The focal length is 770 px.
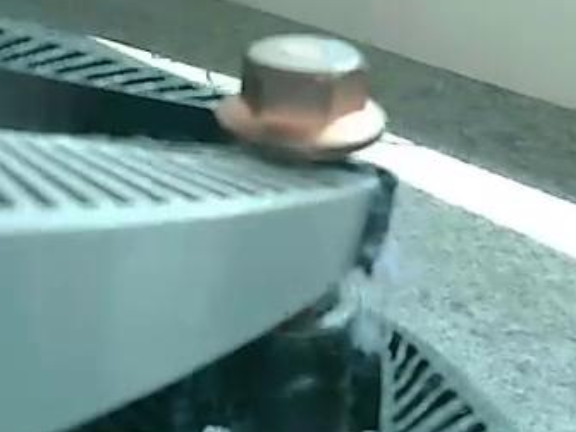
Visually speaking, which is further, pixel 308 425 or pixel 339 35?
pixel 339 35

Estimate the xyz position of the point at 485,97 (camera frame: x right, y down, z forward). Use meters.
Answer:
(0.125, -0.075, 0.480)

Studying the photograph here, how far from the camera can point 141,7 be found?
59.9cm

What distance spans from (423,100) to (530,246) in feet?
0.509

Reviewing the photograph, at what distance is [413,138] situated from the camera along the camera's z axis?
1.423ft

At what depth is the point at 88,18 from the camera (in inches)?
22.74

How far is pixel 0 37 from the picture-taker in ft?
0.344

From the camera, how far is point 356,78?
0.310 feet

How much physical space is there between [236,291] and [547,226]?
1.039ft

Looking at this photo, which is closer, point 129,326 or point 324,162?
point 129,326

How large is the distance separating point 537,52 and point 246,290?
44.1 centimetres

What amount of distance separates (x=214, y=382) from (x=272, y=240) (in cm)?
4.1

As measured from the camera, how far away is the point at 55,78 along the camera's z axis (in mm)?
103

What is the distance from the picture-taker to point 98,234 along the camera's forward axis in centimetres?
6.1

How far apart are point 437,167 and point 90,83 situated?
322 millimetres

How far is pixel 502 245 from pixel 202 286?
29.9 centimetres

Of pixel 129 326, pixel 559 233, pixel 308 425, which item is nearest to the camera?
pixel 129 326

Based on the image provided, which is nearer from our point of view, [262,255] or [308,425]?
[262,255]

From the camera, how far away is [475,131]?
1.448 feet

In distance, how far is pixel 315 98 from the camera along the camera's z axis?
0.301 ft

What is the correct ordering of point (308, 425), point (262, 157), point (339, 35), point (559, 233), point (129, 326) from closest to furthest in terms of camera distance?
point (129, 326) < point (262, 157) < point (308, 425) < point (559, 233) < point (339, 35)

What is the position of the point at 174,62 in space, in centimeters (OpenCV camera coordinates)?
(-7.5, -10.1, 51.4)

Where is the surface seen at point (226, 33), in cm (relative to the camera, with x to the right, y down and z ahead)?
(-4.5, -13.3, 56.2)
